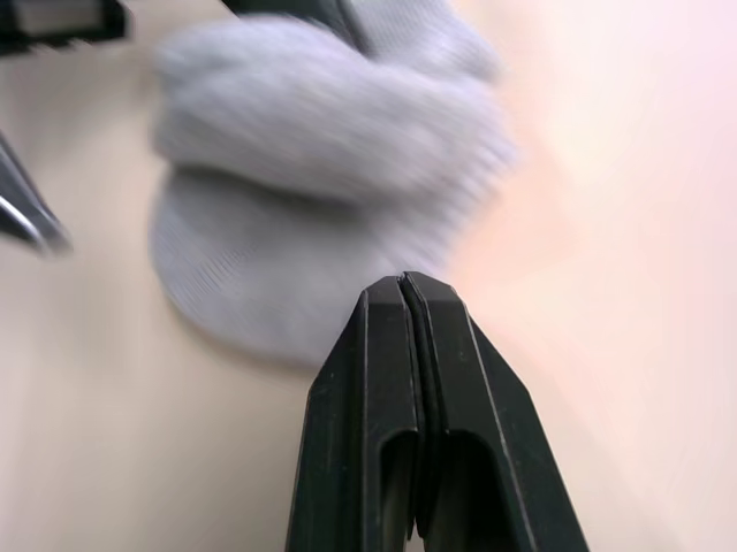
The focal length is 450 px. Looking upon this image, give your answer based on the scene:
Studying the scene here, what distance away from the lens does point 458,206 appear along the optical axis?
4.12 inches

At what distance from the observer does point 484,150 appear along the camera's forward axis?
10.5 cm

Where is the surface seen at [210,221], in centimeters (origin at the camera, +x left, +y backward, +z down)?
(4.2, -11.8, -1.3)

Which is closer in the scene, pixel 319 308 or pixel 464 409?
pixel 464 409

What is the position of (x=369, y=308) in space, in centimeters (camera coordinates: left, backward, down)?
(0.0, -7.3, 0.6)

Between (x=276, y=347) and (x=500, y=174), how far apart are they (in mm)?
66

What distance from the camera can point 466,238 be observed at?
0.104 meters

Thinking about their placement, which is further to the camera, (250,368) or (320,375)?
(250,368)

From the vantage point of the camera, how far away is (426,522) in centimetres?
6.3

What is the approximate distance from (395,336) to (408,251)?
0.038 metres

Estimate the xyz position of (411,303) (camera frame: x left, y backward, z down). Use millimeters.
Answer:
(-7, -76, 5)

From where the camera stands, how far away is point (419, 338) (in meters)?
0.068

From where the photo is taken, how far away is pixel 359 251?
104 mm

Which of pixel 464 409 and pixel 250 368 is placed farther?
pixel 250 368

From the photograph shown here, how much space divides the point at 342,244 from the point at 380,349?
0.146 ft

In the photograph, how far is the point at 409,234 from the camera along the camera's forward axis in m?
0.103

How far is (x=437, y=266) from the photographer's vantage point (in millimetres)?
102

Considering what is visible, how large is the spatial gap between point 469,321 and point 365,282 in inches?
1.37

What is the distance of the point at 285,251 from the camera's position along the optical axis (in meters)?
0.110

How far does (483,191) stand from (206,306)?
0.236ft

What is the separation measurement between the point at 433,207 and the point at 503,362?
0.046m
